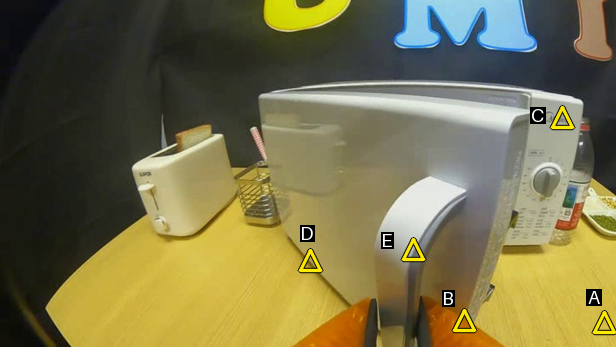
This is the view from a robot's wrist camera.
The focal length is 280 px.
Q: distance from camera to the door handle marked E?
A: approx. 93 millimetres
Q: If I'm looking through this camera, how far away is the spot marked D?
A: approx. 327 millimetres
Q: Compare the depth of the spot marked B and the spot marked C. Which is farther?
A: the spot marked C
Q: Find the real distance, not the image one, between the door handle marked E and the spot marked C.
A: approx. 277 millimetres
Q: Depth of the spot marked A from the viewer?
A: approx. 115 millimetres
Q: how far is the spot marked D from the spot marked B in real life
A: approx. 249 millimetres
